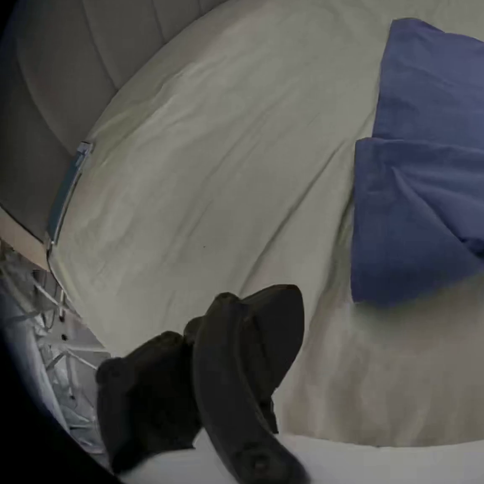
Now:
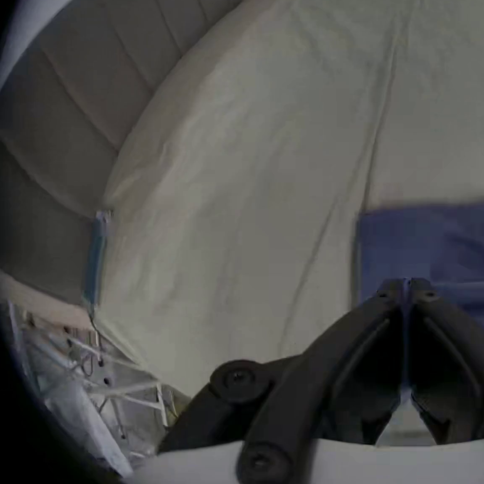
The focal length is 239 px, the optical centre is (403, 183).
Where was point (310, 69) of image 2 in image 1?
[330, 34]
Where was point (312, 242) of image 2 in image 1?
[297, 193]
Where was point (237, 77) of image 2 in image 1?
[253, 33]
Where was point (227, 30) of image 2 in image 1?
out of view
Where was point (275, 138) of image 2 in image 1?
[280, 86]
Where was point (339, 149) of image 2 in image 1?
[348, 104]
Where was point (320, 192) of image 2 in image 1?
[318, 142]
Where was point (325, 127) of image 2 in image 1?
[336, 83]
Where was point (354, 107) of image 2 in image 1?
[370, 70]
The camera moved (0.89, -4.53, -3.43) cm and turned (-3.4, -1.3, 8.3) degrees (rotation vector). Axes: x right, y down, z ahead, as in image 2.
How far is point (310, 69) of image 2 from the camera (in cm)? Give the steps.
In image 1: (330, 34)
Lens distortion: too large to triangulate
Depth by eye ≈ 32.4 cm
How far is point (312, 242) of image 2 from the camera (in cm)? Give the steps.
In image 1: (297, 193)
Lens distortion: too large to triangulate
Depth by eye ≈ 20.5 cm
